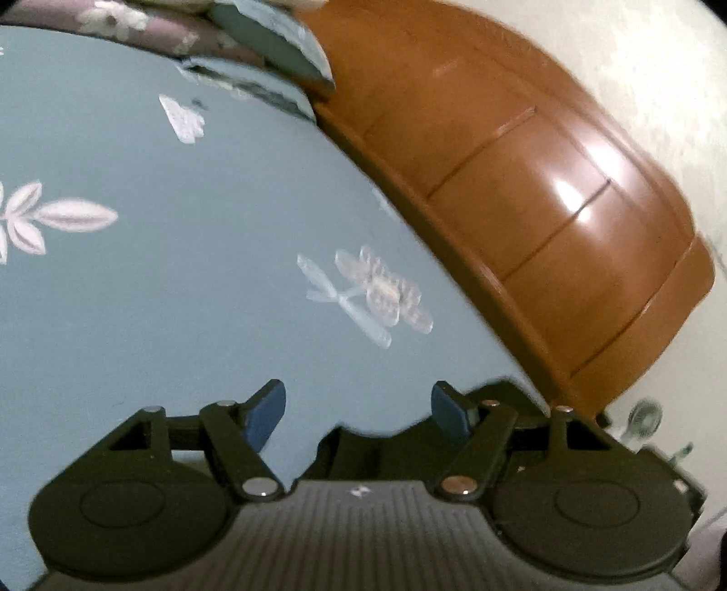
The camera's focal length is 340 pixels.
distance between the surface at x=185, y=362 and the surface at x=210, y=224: 0.14 m
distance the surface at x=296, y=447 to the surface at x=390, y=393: 0.13 m
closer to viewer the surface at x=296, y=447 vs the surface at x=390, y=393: The surface at x=296, y=447
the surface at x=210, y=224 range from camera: 0.27 m
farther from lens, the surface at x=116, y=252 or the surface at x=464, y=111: The surface at x=464, y=111
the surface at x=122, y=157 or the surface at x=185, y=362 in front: The surface at x=185, y=362
